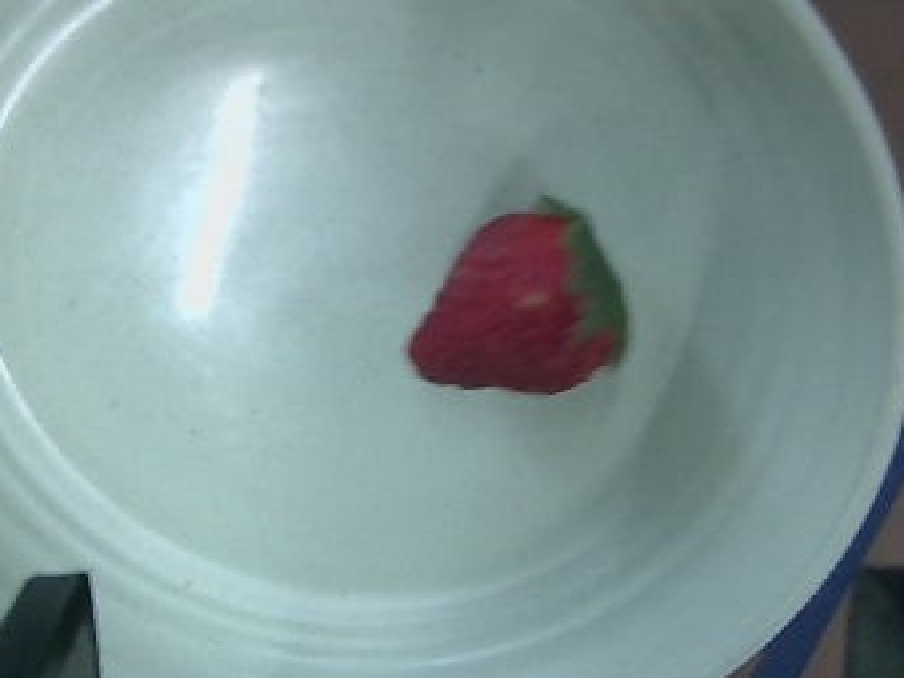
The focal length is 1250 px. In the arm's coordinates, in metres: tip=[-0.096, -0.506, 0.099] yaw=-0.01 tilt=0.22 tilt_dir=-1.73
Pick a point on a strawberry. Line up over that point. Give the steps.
Strawberry: at (526, 318)
Where the gripper would land: (462, 336)
Gap right in the image ≈ 0.012 m
Gap up in the image ≈ 0.004 m
Image right, in the arm's axes = (cos(yaw), sin(yaw)) = (cos(-0.01), sin(-0.01)) = (1.000, -0.010)
Image up, in the arm's axes = (-sin(yaw), cos(yaw)) = (0.010, 1.000)
Move = gap right × image right + gap up × image up = 0.012 × (1.000, -0.010) + 0.004 × (0.010, 1.000) = (0.012, 0.004) m
Target = tip + move = (-0.096, -0.506) + (0.012, 0.004) = (-0.084, -0.502) m
Length of the move = √(0.012² + 0.004²) = 0.013 m
Lined up before the move (within 0.02 m)? 0.013 < 0.02, so yes
